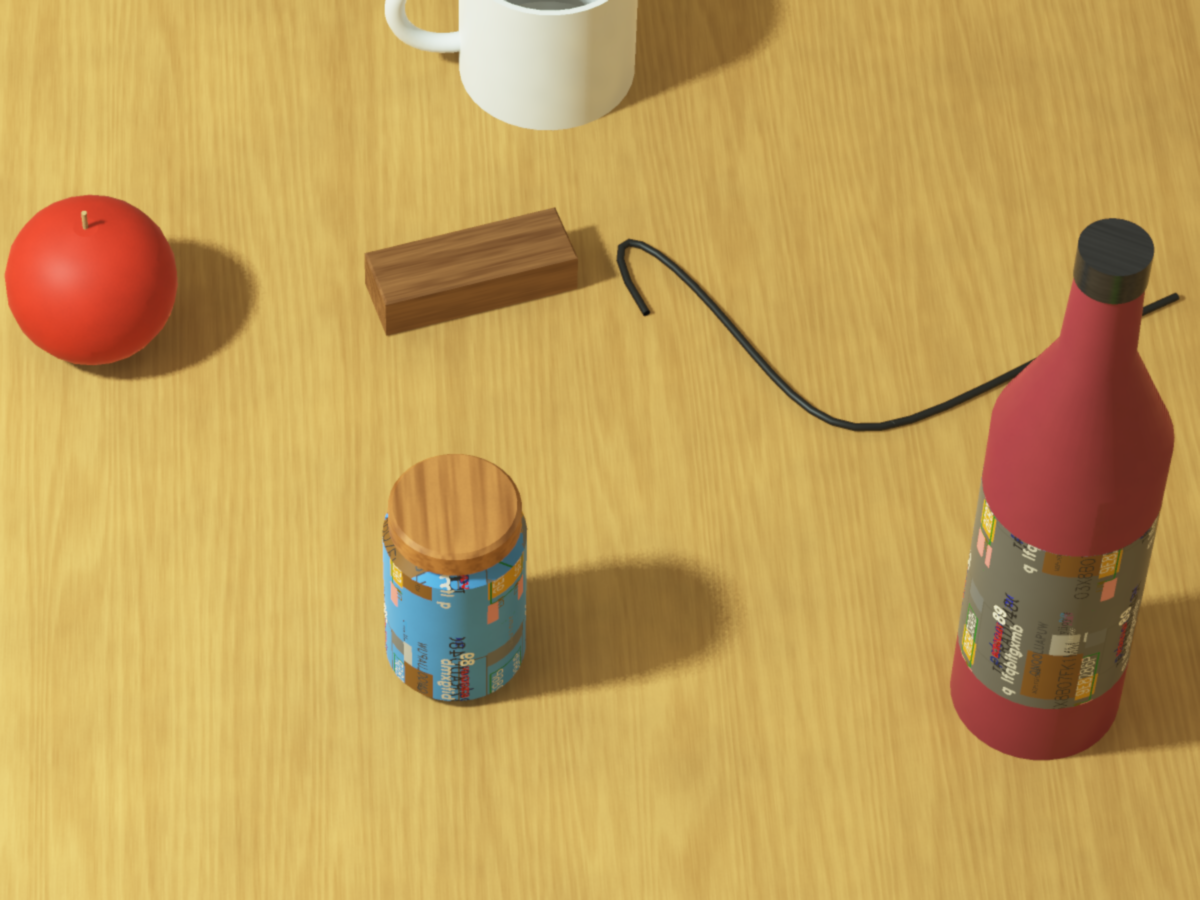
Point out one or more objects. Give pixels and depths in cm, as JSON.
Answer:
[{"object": "block", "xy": [471, 271], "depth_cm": 197.9}, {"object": "jar", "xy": [455, 577], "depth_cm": 178.3}]

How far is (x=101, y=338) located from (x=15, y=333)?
7.2 cm

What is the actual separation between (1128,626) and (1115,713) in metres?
0.075

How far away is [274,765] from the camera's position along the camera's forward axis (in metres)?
1.832

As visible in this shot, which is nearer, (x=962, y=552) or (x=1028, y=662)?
(x=1028, y=662)

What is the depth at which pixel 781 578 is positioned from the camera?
74.87 inches

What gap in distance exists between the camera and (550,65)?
6.672 feet

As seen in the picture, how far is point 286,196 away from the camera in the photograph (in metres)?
2.039

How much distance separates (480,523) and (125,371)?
26.4 cm

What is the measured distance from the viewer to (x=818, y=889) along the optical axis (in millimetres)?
1799

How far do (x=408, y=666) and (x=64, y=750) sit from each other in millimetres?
155

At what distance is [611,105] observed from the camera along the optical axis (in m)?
2.076

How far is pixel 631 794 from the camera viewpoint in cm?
182.7

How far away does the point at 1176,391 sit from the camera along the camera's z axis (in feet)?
6.482

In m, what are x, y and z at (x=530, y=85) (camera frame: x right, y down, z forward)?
(-0.034, -0.179, 2.046)

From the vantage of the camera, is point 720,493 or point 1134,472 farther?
point 720,493

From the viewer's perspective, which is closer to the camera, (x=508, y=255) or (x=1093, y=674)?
(x=1093, y=674)

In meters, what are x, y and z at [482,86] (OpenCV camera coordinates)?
(-0.058, -0.180, 2.065)
